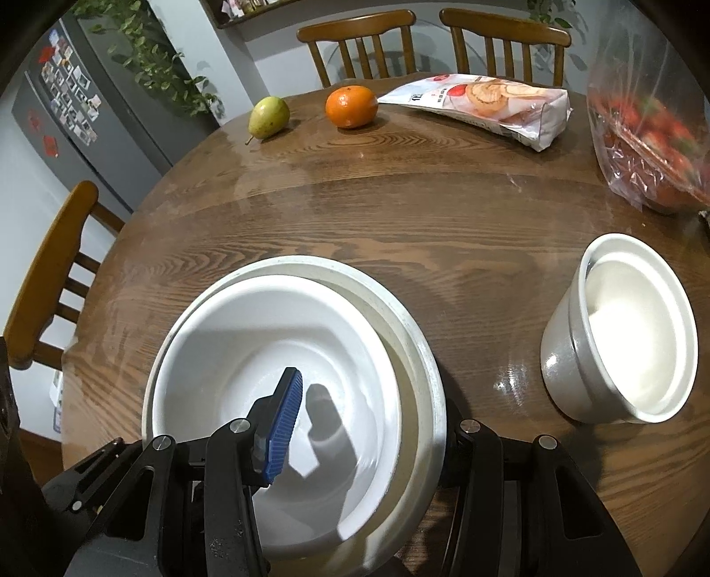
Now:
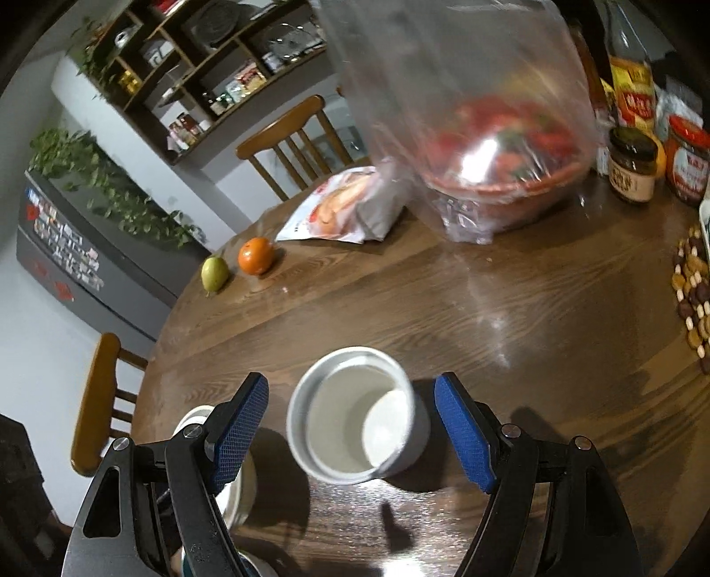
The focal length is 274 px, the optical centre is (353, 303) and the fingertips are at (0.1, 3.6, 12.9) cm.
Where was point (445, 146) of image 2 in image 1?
[637, 114]
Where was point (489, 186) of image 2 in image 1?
[673, 169]
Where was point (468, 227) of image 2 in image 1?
[638, 187]
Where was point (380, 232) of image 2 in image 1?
[544, 142]
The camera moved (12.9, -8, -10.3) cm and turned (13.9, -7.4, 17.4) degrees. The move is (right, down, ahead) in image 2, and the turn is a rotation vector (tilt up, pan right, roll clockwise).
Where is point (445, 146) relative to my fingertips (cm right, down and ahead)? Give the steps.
Same point in image 1: (637, 114)
Lens distortion: too large to triangulate
Depth by eye ≈ 19.8 cm
Right of the camera ≈ 7.9 cm
Down from the camera ≈ -13.4 cm
Offset = (right, down, depth) - fingertips = (7.9, -13.4, 19.8) - (0.1, 3.6, 12.9) = (7.8, -17.0, 6.9) cm
Between the fingers? no
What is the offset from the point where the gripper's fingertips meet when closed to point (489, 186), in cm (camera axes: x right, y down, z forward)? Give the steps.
Same point in image 1: (673, 169)
Lens distortion: too large to triangulate
Depth by eye ≈ 18.1 cm
Right of the camera ≈ 10.6 cm
Down from the camera ≈ -9.1 cm
Offset = (right, down, depth) - fingertips = (10.6, -9.1, 18.1) - (0.1, 3.6, 12.9) = (10.5, -12.7, 5.2) cm
Between the fingers? no
